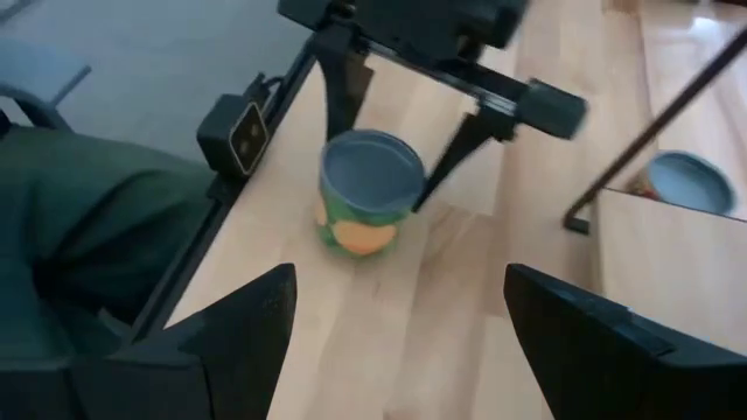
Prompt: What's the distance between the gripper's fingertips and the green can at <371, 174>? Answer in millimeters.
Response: Approx. 128mm.

